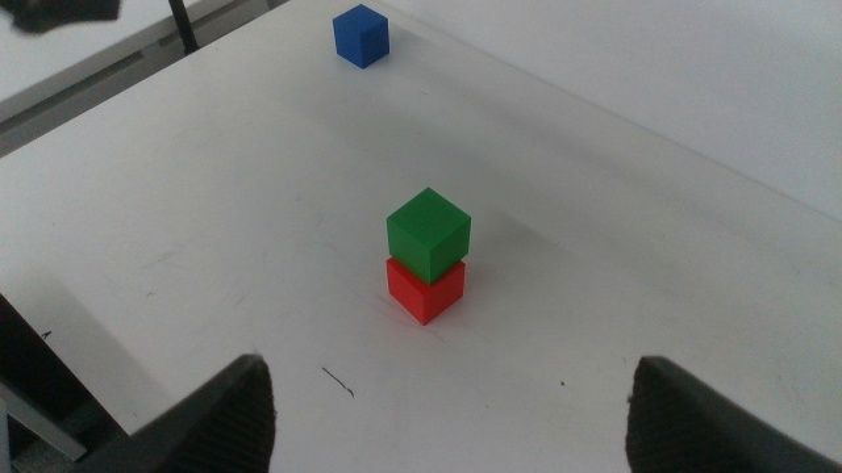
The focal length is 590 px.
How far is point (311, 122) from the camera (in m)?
0.71
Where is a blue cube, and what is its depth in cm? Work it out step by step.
Pixel: (361, 25)
Edge pixels: (336, 39), (387, 32)
Size in the image = sqrt((387 - 336)^2 + (39 - 32)^2) = 51 px
Physical size: about 6.6 cm
Distance from the camera = focal length * physical size / size in the image = 590 * 6.6 / 51 = 76.4 cm
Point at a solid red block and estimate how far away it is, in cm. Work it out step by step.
Pixel: (425, 300)
Edge pixels: (389, 290), (461, 294)
Size in the image = sqrt((461 - 389)^2 + (294 - 290)^2) = 72 px
Physical size: about 6.6 cm
Distance from the camera = focal length * physical size / size in the image = 590 * 6.6 / 72 = 54.1 cm
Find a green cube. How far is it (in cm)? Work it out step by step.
Pixel: (428, 225)
Edge pixels: (398, 209), (459, 259)
Size in the image = sqrt((459 - 398)^2 + (259 - 209)^2) = 79 px
Physical size: about 6.8 cm
Distance from the camera = focal length * physical size / size in the image = 590 * 6.8 / 79 = 50.8 cm
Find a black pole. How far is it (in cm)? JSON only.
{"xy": [182, 32], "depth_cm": 86.3}
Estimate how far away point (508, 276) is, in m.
0.57
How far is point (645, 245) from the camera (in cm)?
60.3
